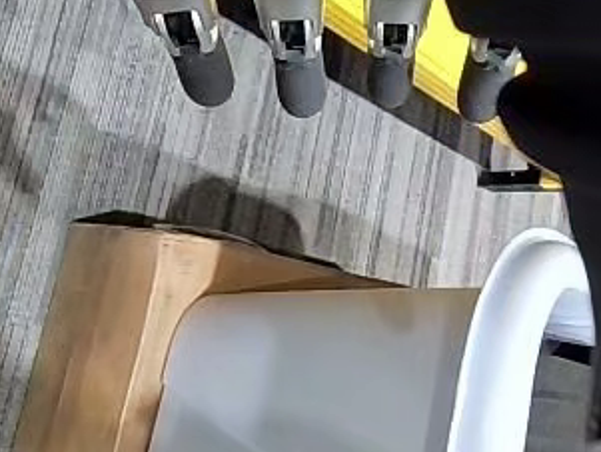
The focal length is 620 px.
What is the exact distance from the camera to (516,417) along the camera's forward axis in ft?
0.73

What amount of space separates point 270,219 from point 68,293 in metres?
0.27

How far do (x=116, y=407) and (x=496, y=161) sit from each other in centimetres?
90.8

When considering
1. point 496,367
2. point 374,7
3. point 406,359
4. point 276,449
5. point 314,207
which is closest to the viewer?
point 374,7

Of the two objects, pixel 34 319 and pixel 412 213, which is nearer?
pixel 34 319

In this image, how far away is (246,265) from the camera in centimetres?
48.6

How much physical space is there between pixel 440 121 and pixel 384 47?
2.913ft

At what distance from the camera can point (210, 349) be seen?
0.40 metres

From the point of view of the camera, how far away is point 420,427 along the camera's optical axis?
262 millimetres

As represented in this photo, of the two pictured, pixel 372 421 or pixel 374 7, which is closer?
pixel 374 7

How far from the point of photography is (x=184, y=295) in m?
0.45

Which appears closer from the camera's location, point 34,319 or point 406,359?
point 406,359

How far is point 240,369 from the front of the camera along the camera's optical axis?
370mm

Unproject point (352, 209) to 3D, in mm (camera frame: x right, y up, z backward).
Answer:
(71, 23, -848)

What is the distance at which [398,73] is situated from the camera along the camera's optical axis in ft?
0.57

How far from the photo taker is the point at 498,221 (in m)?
1.16

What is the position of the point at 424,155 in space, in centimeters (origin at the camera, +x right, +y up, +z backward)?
(19.7, 11.2, -98.0)

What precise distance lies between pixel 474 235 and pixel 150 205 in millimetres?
652

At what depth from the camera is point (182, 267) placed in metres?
0.45

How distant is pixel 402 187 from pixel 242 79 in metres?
0.33

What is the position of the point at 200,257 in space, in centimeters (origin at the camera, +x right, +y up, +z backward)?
(-7.3, -2.3, -46.2)

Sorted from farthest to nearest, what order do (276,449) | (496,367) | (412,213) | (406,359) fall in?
1. (412,213)
2. (276,449)
3. (406,359)
4. (496,367)

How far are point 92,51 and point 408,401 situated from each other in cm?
46.5
